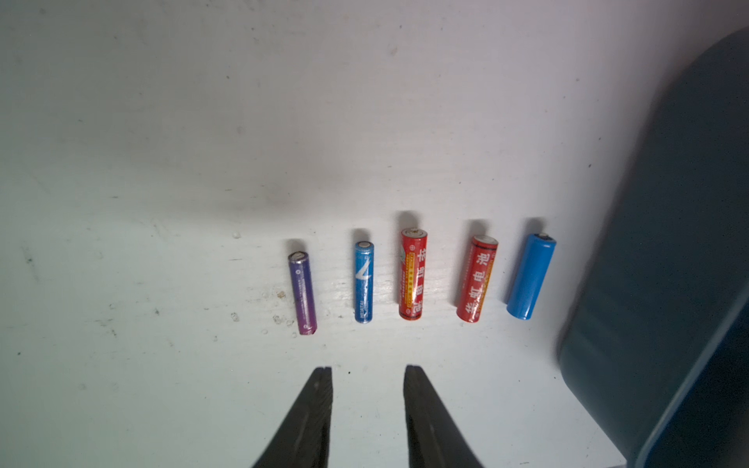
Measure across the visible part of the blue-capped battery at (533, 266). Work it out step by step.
True span ≈ 5.0 cm
Endpoints: (517, 317), (544, 233)
Apparent span = √((544 − 517)² + (317 − 233)²) = 88 px
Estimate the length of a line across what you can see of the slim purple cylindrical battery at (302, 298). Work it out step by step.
True span ≈ 4.3 cm
Endpoints: (297, 251), (307, 334)
Apparent span = √((307 − 297)² + (334 − 251)²) = 84 px
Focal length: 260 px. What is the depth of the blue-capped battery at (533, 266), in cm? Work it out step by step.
Distance = focal length × true span ÷ apparent span = 260 × 5.0 ÷ 88 = 14.8 cm
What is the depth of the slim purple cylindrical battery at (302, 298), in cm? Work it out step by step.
Distance = focal length × true span ÷ apparent span = 260 × 4.3 ÷ 84 = 13.3 cm
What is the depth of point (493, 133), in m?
0.130
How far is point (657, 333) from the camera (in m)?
0.127
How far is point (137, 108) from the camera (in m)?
0.104
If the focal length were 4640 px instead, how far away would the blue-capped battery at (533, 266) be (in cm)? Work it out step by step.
Distance = focal length × true span ÷ apparent span = 4640 × 5.0 ÷ 88 = 263.6 cm
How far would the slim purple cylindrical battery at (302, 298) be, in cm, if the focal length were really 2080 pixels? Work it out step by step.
Distance = focal length × true span ÷ apparent span = 2080 × 4.3 ÷ 84 = 106.5 cm
